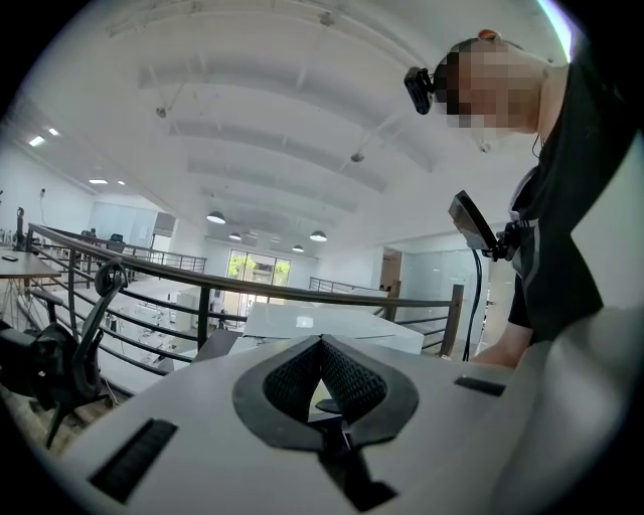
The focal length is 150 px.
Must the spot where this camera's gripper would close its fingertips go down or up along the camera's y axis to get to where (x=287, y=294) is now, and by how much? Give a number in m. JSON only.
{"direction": "down", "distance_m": 0.208}

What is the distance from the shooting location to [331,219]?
245.48 inches

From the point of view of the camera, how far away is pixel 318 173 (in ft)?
12.511

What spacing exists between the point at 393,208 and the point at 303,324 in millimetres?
3909

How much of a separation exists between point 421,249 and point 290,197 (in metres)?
4.709

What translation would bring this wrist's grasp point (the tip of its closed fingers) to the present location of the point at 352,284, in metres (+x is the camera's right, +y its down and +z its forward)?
(1.067, 0.837, 5.090)

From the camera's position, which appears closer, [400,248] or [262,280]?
[400,248]

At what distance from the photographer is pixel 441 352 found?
1809 mm

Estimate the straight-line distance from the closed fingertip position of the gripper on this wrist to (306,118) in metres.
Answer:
3.401

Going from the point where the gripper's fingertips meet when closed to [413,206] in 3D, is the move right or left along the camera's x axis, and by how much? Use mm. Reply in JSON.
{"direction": "right", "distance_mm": 2015}

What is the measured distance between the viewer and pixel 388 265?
5.437 meters

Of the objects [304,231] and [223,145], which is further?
[304,231]

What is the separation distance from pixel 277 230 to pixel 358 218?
3671 mm

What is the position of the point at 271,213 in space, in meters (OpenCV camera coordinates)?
(-2.147, -1.913, 6.149)

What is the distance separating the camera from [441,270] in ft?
12.703

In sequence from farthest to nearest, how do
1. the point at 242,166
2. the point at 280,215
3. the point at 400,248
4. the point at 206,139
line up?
1. the point at 280,215
2. the point at 400,248
3. the point at 242,166
4. the point at 206,139

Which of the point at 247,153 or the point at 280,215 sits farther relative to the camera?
the point at 280,215

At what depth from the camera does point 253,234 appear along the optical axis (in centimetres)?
638.1

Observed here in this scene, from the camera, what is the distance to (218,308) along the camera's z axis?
20.039ft

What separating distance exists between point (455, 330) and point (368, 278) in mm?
2877

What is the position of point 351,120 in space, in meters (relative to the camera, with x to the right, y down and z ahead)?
(0.480, -2.230, 1.925)

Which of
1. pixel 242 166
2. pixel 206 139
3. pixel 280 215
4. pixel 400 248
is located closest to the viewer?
pixel 206 139

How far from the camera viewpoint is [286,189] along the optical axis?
442.4cm

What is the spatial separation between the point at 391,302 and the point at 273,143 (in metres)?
3.830

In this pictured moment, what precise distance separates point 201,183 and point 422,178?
635.3cm

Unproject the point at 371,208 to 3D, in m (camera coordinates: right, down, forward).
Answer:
(1.492, -1.496, 4.304)

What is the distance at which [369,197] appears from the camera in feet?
14.624
